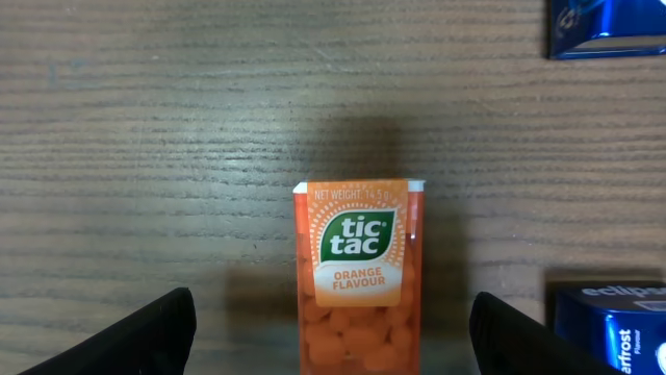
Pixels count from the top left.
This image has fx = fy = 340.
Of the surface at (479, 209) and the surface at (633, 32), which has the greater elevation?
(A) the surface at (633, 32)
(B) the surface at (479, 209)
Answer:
(A)
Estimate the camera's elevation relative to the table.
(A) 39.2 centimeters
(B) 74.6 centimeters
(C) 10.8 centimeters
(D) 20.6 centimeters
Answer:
(C)
